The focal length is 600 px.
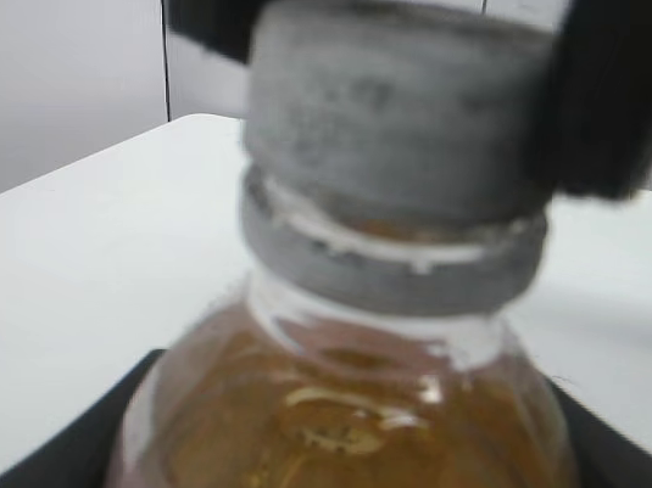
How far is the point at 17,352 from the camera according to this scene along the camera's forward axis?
0.340m

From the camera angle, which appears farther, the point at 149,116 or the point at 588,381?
the point at 149,116

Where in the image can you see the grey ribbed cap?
(396, 104)

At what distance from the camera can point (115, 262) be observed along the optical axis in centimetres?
43.0

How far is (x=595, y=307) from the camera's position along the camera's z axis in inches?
16.46

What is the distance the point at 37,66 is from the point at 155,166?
178 mm

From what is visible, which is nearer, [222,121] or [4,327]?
[4,327]

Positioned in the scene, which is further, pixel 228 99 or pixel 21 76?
pixel 228 99

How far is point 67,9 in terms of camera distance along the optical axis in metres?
0.640

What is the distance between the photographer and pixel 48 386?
0.318m

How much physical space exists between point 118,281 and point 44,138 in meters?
0.343

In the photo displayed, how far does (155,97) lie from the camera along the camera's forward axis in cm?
79.9

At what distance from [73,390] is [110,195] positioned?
246 millimetres

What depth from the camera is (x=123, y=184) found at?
1.801ft

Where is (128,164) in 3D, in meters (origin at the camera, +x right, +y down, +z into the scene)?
(-0.196, -0.079, 0.591)

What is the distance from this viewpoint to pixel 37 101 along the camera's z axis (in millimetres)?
644

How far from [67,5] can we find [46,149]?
15.9 centimetres

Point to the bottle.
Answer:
(343, 421)

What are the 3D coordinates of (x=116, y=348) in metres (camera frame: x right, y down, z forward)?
(-0.121, 0.060, 0.348)
